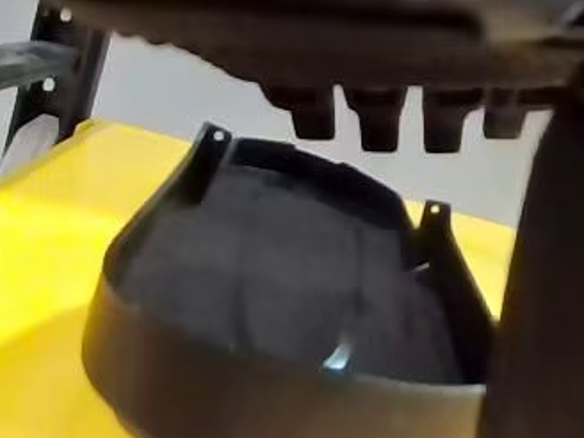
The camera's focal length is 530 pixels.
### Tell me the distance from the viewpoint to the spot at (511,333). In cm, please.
6.4 centimetres.

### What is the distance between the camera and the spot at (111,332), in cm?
16.1 centimetres.

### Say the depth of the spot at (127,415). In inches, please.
6.2 inches.

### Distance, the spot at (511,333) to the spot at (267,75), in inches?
1.9 inches.

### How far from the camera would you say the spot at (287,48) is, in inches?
2.5 inches.

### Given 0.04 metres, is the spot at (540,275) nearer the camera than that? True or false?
False.

